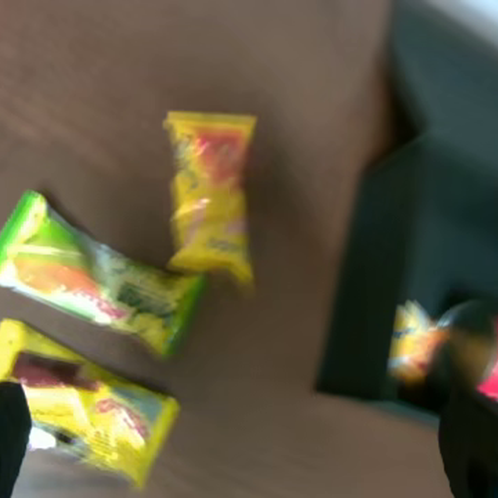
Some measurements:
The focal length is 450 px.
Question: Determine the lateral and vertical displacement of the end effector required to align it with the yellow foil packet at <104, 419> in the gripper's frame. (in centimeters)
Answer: Left 7.0 cm, then down 12.2 cm

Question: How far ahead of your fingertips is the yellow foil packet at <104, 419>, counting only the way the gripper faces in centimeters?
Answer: 11.0 cm

